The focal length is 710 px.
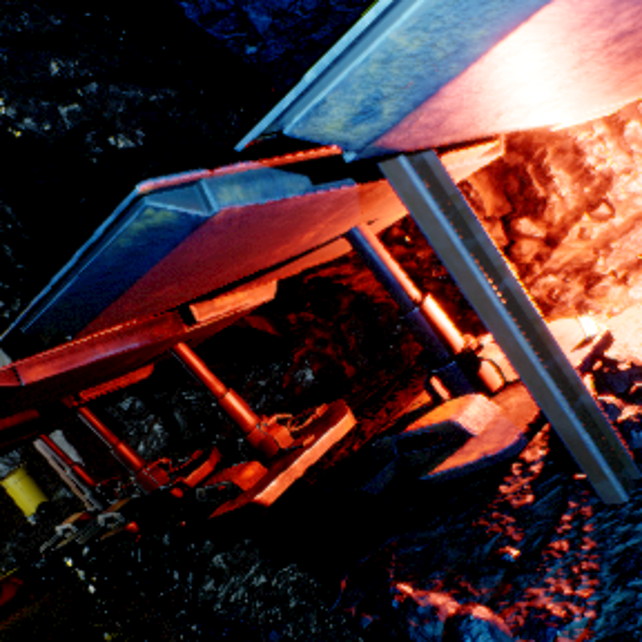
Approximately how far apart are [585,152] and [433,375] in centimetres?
230

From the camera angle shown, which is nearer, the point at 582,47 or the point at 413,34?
the point at 413,34

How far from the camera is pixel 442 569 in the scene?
140 inches

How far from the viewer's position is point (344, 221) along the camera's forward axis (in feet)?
15.0

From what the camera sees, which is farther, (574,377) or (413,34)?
(574,377)

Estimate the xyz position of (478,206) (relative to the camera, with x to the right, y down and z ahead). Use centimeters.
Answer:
(142, -99, 699)

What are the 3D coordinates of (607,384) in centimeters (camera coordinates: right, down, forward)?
(160, 40, 418)

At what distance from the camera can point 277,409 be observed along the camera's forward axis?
9.92 m

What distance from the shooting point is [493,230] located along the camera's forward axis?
22.9 ft

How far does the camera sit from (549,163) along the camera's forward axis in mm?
6402

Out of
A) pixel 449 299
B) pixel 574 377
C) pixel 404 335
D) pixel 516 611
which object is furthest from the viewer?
pixel 404 335

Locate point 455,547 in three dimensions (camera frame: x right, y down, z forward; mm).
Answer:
(697, 1199, 3651)

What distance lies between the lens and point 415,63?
207 centimetres

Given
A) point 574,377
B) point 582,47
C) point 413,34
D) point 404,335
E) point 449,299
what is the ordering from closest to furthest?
point 413,34 < point 582,47 < point 574,377 < point 449,299 < point 404,335

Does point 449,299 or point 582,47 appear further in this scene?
point 449,299

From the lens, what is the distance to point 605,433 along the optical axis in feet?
10.6

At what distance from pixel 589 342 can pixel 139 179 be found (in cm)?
325

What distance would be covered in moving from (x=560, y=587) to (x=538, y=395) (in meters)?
0.80

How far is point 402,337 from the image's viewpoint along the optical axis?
833 cm

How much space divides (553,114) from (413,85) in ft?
4.26

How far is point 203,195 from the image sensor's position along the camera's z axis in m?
3.16

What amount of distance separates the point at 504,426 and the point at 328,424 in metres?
2.92

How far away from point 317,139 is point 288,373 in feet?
24.9
